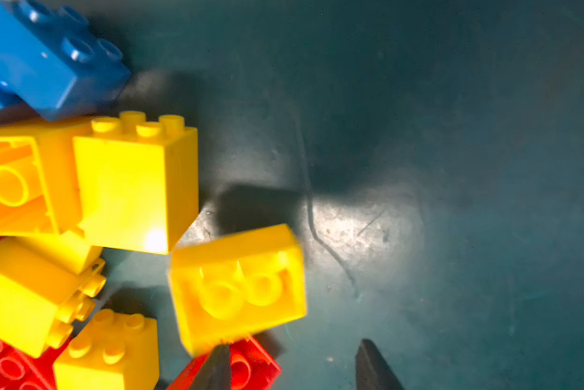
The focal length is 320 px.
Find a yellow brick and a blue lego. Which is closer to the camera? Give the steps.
Yellow brick: at (107, 364), depth ≈ 14.5 cm
Blue lego: at (63, 68), depth ≈ 10.2 cm
Depths: 10.2 < 14.5
Closer to the camera: blue lego
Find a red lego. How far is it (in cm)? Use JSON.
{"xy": [255, 369], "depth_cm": 16.1}
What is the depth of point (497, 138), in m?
0.126
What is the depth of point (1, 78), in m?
0.105
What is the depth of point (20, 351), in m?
0.151
